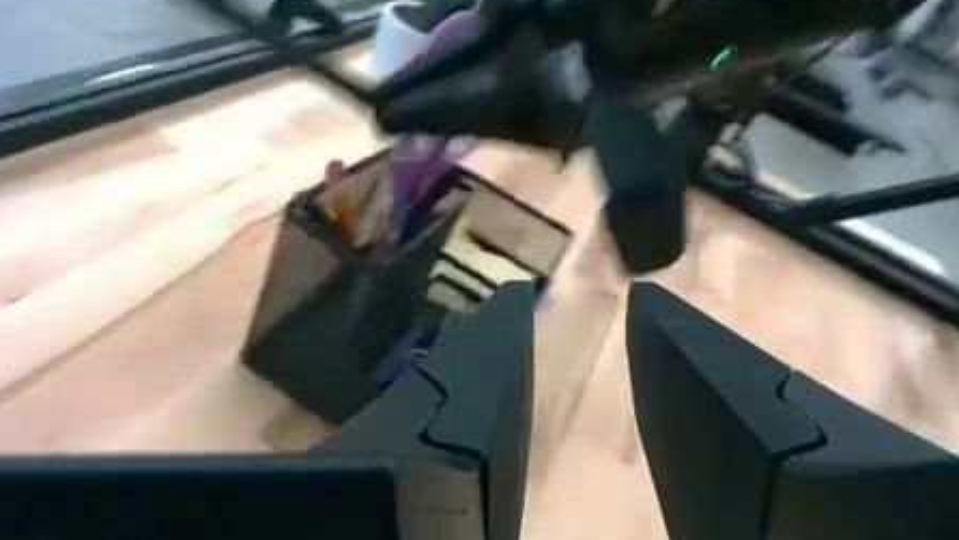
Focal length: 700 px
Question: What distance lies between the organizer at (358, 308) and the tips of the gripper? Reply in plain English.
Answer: From the end effector fingertips to the organizer it is 9.6 inches.

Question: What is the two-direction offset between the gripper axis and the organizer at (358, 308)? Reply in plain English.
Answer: The alignment correction needed for the organizer at (358, 308) in the tool frame is 3.5 inches to the left and 4.4 inches down.

